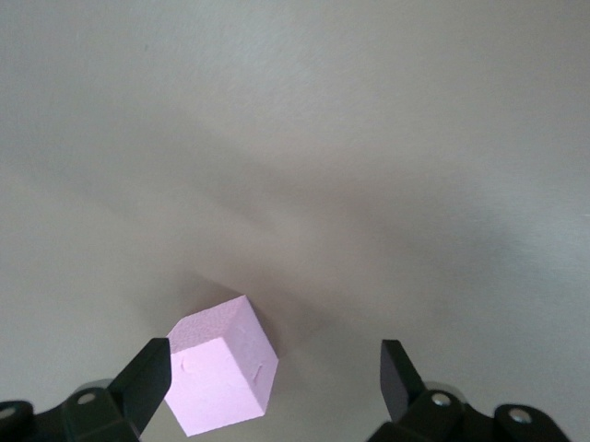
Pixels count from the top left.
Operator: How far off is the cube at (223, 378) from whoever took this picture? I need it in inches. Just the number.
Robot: 9
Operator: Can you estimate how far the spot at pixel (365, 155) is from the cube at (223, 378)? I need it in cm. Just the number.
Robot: 17
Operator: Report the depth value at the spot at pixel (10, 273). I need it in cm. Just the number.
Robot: 29
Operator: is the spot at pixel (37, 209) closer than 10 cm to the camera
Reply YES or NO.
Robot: NO
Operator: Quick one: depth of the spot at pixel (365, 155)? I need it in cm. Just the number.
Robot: 24
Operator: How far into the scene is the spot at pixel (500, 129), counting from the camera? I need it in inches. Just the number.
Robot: 9
